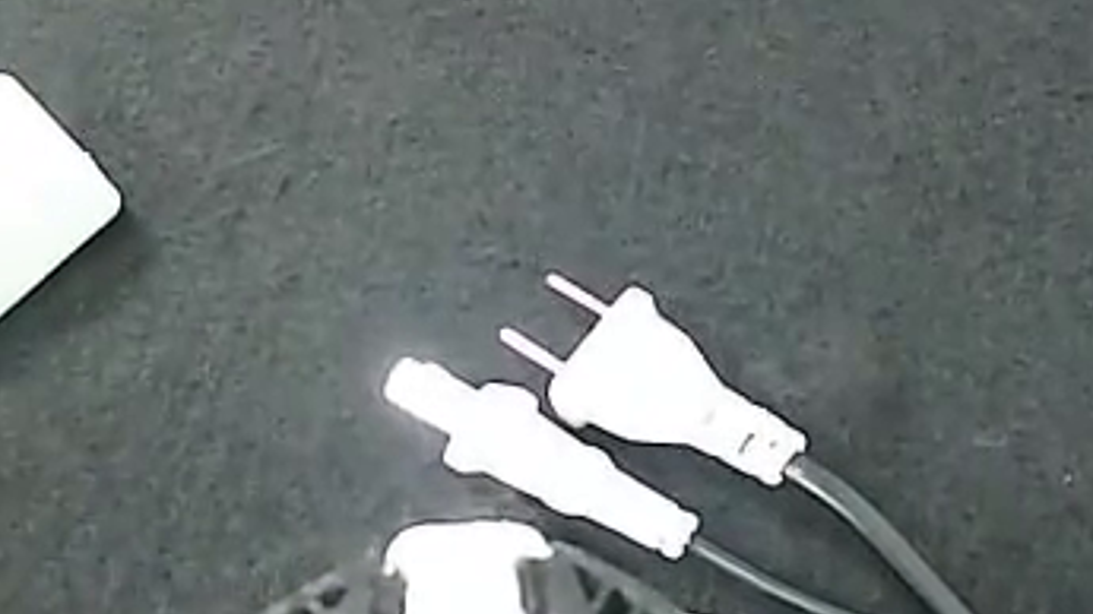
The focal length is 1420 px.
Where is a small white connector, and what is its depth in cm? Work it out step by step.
Pixel: (638, 381)
Edges: (613, 436), (694, 347)
Size in pixels = √((694 - 613)² + (436 - 347)²) = 120 px
Actual size ≈ 1.9 cm
Distance from the camera = focal length × actual size / size in pixels = 1420 × 1.9 / 120 = 22.5 cm
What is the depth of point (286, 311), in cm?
24.5
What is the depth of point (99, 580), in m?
0.230
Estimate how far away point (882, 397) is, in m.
0.229
